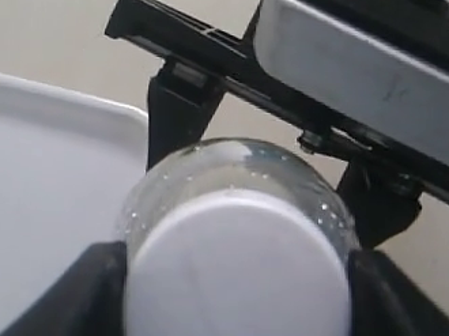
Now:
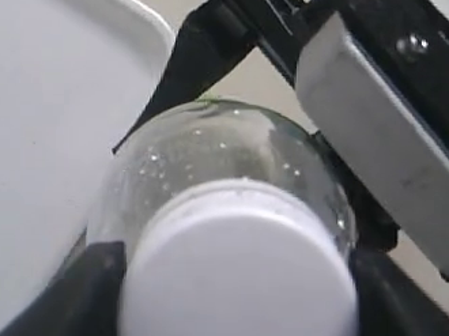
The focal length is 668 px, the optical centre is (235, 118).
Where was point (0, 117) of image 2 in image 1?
[15, 246]
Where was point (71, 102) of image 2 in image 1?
[76, 209]
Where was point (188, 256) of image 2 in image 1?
moved
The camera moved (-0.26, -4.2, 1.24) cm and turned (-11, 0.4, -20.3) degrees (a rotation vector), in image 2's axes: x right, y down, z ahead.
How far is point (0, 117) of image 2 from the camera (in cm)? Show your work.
Same point in image 1: (15, 246)
Lens distortion: small
Corrected for the turn = (15, 246) rotated by (11, -0.4, 20.3) degrees = (3, 35)
Disparity in y = 35 - 117 = -82 px
Pixels from centre = 35 - 118 = -83 px
Depth = (focal length * move down - pixels from centre * move ahead) / disparity = (668 * (-4.2) - (-83) * 1.24) / (-82) = (-2805.6 - (-102.92)) / (-82) = -2702.68 / (-82) = 33.0 cm
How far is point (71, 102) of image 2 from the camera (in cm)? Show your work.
Same point in image 1: (76, 209)
Lens distortion: small
Corrected for the turn = (76, 209) rotated by (11, -0.4, 20.3) degrees = (72, 21)
Disparity in y = 21 - 102 = -81 px
Pixels from centre = 21 - 118 = -97 px
Depth = (focal length * move down - pixels from centre * move ahead) / disparity = (668 * (-4.2) - (-97) * 1.24) / (-81) = (-2805.6 - (-120.28)) / (-81) = -2685.32 / (-81) = 33.2 cm
